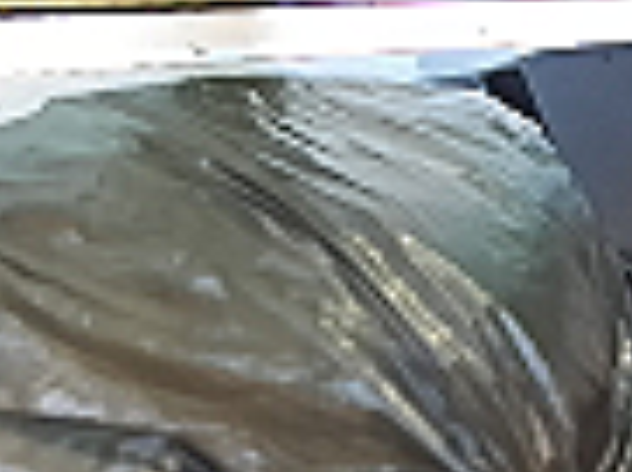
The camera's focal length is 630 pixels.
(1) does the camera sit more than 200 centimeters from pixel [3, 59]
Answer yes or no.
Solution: no
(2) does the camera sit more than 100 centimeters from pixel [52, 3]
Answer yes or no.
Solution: no
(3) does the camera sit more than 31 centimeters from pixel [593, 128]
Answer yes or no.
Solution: yes
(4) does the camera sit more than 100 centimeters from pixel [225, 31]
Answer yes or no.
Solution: no
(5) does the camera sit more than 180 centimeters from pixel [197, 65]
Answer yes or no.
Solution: no
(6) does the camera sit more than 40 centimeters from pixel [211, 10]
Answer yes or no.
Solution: yes
